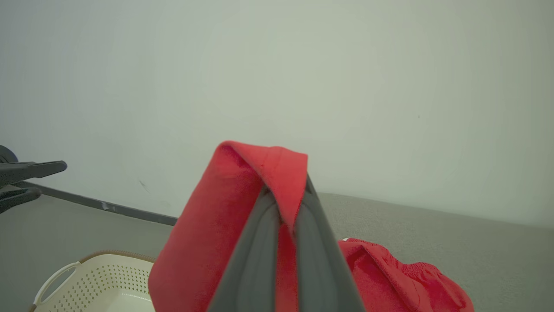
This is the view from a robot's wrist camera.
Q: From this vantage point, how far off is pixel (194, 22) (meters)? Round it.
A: 0.52m
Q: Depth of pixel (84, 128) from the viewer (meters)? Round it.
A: 0.76m
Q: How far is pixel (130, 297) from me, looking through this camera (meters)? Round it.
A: 0.57m
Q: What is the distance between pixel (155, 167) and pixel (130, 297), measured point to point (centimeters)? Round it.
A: 40cm
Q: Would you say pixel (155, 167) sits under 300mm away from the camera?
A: No
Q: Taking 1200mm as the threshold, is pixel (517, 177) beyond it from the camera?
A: No
